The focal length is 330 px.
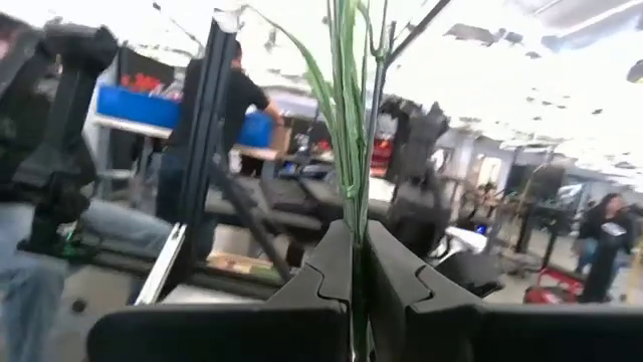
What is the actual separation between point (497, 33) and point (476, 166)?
164.7cm

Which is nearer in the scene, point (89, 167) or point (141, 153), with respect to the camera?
point (89, 167)

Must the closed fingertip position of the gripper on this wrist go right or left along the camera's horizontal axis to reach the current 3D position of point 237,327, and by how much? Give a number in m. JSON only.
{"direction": "left", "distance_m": 0.020}

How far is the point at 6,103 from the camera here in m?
0.515

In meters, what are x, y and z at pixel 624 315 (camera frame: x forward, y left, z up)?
(0.034, -0.032, -0.014)

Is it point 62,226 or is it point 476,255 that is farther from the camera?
point 62,226

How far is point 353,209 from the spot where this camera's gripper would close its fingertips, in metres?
0.011

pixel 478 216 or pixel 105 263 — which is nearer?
pixel 105 263

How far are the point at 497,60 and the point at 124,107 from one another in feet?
13.358

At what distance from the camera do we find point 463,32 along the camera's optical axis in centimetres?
378.4

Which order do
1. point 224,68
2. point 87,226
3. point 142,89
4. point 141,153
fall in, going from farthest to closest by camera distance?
point 141,153 > point 142,89 > point 87,226 > point 224,68

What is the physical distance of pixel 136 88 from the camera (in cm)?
213.7

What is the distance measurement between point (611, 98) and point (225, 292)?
194.80 inches

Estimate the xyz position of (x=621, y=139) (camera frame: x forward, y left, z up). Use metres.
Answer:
(3.832, -3.523, 0.524)

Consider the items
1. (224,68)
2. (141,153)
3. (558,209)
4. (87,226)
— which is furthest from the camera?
(558,209)

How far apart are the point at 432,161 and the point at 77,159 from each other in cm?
59.2

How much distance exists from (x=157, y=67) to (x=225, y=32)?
86.39 inches

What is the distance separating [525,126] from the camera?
4.168 metres

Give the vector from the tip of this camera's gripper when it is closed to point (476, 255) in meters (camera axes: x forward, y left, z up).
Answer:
(0.219, -0.143, -0.055)

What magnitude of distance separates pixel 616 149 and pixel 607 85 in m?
0.760

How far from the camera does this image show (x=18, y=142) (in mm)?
524

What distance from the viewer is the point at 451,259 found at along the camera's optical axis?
1.074 ft

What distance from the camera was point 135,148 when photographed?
2.811 m

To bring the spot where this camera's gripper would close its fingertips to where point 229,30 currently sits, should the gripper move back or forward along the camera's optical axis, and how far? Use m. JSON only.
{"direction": "forward", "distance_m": 0.400}

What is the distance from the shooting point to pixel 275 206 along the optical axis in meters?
1.014

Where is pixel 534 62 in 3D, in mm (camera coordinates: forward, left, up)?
(3943, -2566, 1474)

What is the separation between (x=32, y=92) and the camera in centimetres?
54.2
